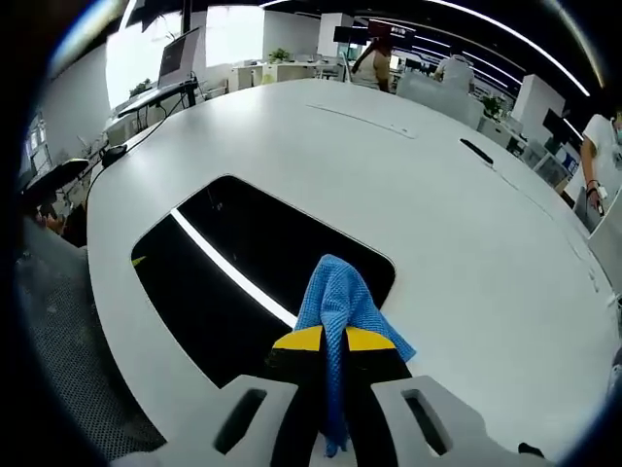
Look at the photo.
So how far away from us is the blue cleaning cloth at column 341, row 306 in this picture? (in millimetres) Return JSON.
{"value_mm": 117}
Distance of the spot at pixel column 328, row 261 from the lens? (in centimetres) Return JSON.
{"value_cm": 14.7}
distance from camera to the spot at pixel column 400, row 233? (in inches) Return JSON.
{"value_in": 7.7}
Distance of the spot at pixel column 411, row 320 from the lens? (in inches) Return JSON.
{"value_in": 5.4}
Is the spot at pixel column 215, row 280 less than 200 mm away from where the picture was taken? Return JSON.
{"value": true}
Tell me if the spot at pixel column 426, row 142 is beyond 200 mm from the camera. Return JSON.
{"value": true}
